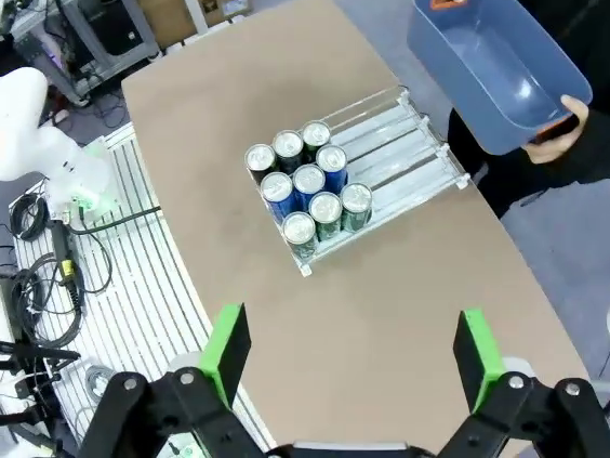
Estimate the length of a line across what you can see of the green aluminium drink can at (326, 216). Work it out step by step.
Real size ≈ 4.6 cm
Edges: (312, 216), (341, 216)
Size in pixels = 341 − 312 = 29 px
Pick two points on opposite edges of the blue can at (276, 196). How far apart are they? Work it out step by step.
Real size ≈ 4.7 cm
Edges: (267, 202), (292, 188)
Size in pixels = √((292 − 267)² + (202 − 188)²) = 29 px
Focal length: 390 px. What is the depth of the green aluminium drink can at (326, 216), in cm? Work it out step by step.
Depth = focal length × real size ÷ size in pixels = 390 × 4.6 ÷ 29 = 61.9 cm
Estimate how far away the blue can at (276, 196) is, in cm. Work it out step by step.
Depth = focal length × real size ÷ size in pixels = 390 × 4.7 ÷ 29 = 63.2 cm
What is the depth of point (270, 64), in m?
0.870
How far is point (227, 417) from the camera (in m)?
0.082
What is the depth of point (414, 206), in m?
0.761
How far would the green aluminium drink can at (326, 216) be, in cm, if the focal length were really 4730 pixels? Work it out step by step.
Depth = focal length × real size ÷ size in pixels = 4730 × 4.6 ÷ 29 = 750.3 cm
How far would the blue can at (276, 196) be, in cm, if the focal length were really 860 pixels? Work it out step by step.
Depth = focal length × real size ÷ size in pixels = 860 × 4.7 ÷ 29 = 139.4 cm
